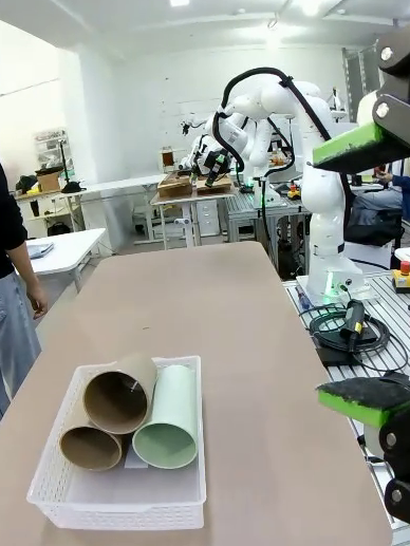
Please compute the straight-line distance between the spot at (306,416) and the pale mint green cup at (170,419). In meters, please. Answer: I get 0.22 meters.
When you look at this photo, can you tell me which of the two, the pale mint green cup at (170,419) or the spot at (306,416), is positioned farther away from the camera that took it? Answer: I'd go with the spot at (306,416).
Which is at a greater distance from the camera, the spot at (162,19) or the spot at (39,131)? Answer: The spot at (39,131) is further away.
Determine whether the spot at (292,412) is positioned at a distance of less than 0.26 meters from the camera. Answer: No
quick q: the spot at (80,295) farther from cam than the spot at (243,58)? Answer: No
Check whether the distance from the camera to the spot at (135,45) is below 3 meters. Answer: No
